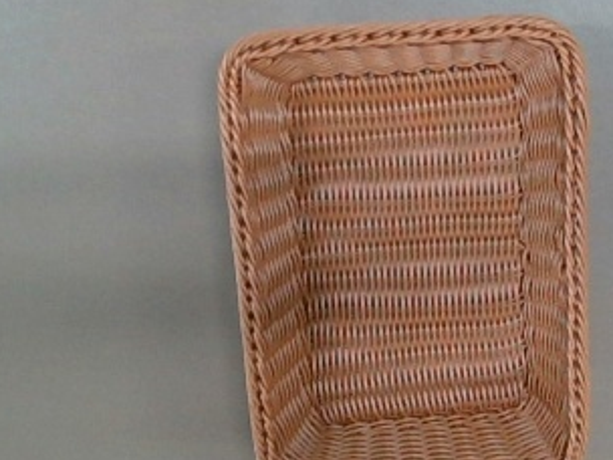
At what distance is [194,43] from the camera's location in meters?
0.590

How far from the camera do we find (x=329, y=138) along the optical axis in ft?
1.914

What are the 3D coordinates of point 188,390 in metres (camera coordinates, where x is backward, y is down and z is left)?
(-0.651, 0.128, 0.092)

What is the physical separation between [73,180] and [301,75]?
0.196 metres

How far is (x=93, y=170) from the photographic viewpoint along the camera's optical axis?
624mm

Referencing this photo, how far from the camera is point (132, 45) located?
0.598 m

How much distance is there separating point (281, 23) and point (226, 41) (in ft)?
0.139

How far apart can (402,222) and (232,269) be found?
5.38 inches

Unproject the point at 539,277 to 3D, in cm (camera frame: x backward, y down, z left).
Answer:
(-56.6, 3.6, -17.4)

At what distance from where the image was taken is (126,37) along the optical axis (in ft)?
1.961

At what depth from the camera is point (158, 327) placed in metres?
0.643

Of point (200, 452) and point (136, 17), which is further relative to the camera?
point (200, 452)

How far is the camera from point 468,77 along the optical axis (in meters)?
0.554

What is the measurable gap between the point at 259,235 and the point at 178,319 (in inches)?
4.68

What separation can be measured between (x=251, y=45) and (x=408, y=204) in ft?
0.531

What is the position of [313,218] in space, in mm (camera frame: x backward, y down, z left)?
(-599, -9, -7)

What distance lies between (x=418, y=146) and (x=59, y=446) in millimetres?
385

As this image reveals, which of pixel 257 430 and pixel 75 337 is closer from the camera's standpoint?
pixel 257 430

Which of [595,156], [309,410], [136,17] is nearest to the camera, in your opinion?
[595,156]

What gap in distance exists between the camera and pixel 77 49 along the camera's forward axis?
606 millimetres

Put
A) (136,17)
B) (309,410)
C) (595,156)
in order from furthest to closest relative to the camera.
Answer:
(309,410), (136,17), (595,156)

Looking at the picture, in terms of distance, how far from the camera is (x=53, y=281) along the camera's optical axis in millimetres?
649

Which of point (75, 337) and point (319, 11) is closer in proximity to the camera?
point (319, 11)
